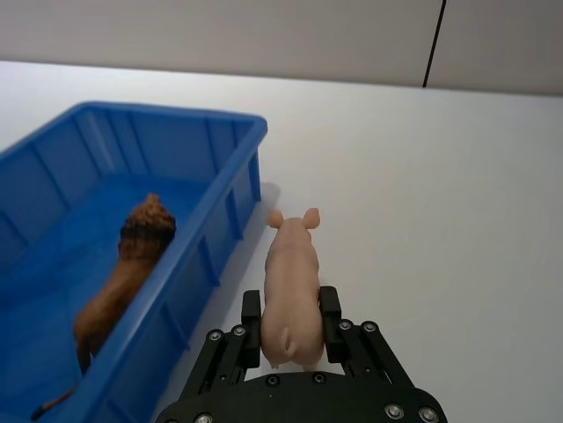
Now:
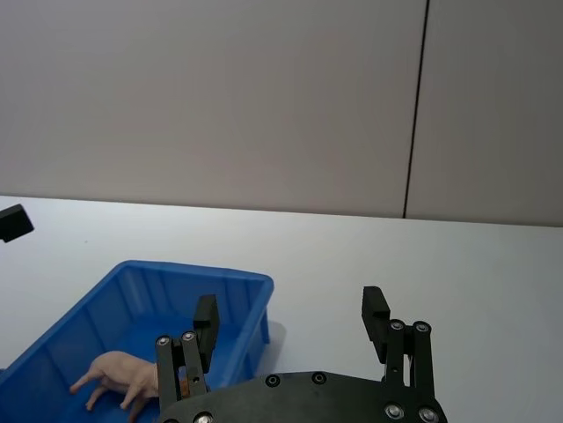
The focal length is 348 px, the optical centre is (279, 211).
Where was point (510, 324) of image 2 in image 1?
[545, 190]
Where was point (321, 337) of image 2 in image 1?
[322, 199]
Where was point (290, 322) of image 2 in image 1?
[286, 183]
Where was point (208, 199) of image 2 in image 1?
[195, 65]
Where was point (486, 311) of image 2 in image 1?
[518, 177]
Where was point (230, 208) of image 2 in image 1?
[221, 76]
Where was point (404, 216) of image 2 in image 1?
[424, 84]
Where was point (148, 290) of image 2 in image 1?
[117, 141]
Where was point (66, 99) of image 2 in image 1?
out of view
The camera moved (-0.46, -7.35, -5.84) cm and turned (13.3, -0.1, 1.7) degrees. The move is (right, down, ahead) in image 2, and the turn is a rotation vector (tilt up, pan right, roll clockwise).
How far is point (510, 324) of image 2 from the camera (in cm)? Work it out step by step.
Match in image 1: (545, 190)
Lens distortion: small
Without the rotation = (545, 190) rotated by (-13.3, 0.1, -1.7) degrees = (549, 263)
Disparity in y = 263 − 324 = -61 px
Pixels from centre = 263 − 211 = 52 px
Depth = (focal length × move down − pixels from centre × move ahead) ÷ disparity = (348 × (-7.35) − 52 × (-5.84)) ÷ (-61) = (-2557.8 − (-303.68)) ÷ (-61) = -2254.12 ÷ (-61) = 37.0 cm
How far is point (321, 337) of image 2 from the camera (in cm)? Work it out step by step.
Match in image 1: (322, 199)
Lens distortion: small
Without the rotation = (322, 199) rotated by (-13.3, 0.1, -1.7) degrees = (324, 279)
Disparity in y = 279 − 337 = -58 px
Pixels from centre = 279 − 211 = 68 px
Depth = (focal length × move down − pixels from centre × move ahead) ÷ disparity = (348 × (-7.35) − 68 × (-5.84)) ÷ (-58) = (-2557.8 − (-397.12)) ÷ (-58) = -2160.68 ÷ (-58) = 37.3 cm
